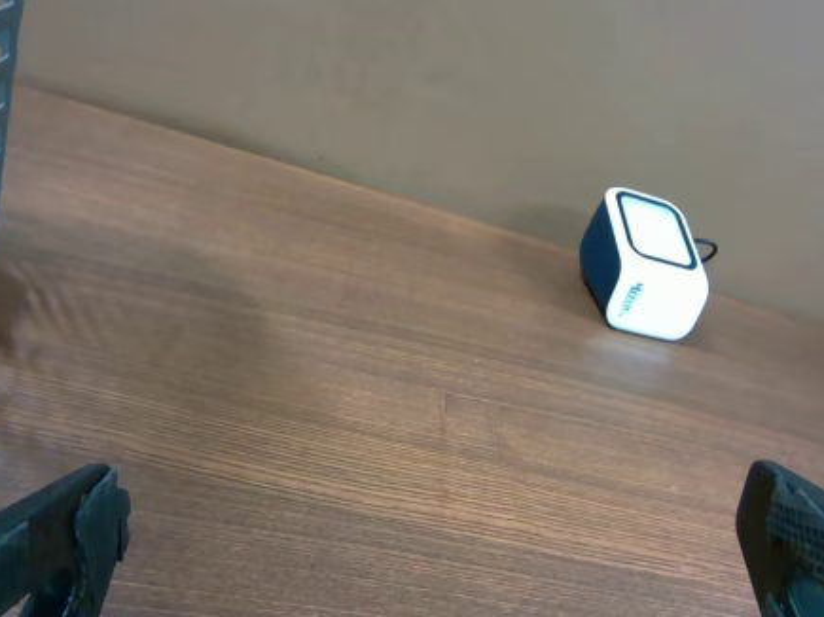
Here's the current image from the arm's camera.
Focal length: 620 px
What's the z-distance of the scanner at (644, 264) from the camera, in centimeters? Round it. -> 52cm.
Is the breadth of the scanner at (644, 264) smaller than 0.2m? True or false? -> True.
